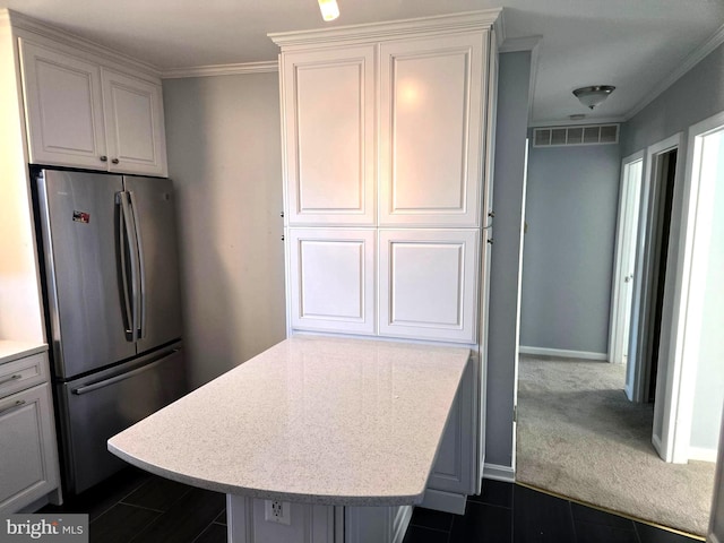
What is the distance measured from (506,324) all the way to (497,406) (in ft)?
1.58

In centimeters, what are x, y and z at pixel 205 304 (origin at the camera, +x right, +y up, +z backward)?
(-104, -22, -311)

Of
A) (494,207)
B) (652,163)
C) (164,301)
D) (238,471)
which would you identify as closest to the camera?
(238,471)

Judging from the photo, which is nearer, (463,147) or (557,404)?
(463,147)

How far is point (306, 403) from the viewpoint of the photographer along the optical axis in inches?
63.8

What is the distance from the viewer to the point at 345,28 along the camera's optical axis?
2184mm

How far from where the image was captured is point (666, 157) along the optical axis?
341 centimetres

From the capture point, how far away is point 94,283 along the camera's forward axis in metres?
2.46

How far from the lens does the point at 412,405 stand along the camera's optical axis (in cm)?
160

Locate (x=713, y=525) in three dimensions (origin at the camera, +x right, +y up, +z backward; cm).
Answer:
(159, -115, -212)

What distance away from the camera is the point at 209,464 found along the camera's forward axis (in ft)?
4.00

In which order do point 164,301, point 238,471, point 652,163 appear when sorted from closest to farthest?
point 238,471
point 164,301
point 652,163

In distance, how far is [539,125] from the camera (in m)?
4.57

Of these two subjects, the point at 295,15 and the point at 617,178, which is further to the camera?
the point at 617,178

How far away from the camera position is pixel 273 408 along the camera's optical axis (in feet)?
5.15

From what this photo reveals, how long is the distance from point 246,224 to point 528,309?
324 cm

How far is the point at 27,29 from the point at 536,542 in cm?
336

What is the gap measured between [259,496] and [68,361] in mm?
1757

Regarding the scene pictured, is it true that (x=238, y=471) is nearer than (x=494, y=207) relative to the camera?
Yes

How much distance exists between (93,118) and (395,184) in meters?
1.67

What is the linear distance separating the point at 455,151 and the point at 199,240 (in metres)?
1.79

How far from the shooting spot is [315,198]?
2.37 m

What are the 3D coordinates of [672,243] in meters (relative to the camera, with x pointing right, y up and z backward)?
(1.89, 0.17, -2.83)
